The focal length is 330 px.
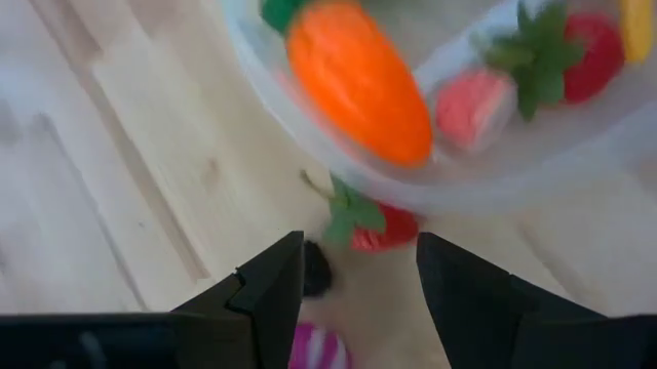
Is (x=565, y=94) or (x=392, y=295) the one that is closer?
(x=565, y=94)

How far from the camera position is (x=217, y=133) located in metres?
0.180

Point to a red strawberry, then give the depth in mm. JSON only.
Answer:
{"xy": [380, 228], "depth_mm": 125}

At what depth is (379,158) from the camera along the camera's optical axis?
120mm

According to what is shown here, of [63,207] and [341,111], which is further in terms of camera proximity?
[63,207]

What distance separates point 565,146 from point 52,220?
0.933 ft

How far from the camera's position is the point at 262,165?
172mm

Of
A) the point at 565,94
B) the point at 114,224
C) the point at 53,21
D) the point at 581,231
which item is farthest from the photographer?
the point at 53,21

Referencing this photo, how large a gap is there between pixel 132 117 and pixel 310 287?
148 millimetres

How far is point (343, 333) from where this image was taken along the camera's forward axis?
0.155 metres

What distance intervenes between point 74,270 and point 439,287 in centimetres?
21.8

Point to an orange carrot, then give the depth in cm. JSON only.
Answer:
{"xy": [358, 83], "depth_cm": 11.6}

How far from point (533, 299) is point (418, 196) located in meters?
0.066

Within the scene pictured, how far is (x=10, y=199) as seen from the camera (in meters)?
0.219

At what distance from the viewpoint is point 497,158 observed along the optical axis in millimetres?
141

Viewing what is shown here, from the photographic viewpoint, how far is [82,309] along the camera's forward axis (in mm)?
196

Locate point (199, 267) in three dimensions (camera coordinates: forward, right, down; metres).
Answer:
(0.177, -0.070, 0.043)

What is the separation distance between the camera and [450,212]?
0.146 m

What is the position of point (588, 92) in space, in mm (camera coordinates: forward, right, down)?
(110, 86, -32)
